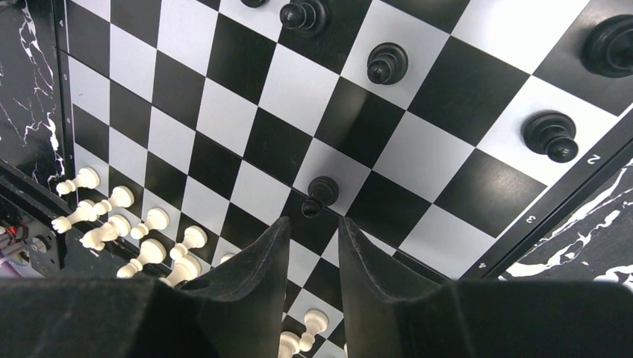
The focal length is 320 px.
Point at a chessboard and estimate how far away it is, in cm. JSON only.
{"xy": [222, 107], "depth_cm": 16.6}
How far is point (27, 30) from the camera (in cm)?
21.9
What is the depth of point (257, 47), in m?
0.145
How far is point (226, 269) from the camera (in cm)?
8.5
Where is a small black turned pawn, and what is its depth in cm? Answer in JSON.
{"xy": [324, 186], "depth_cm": 15.8}
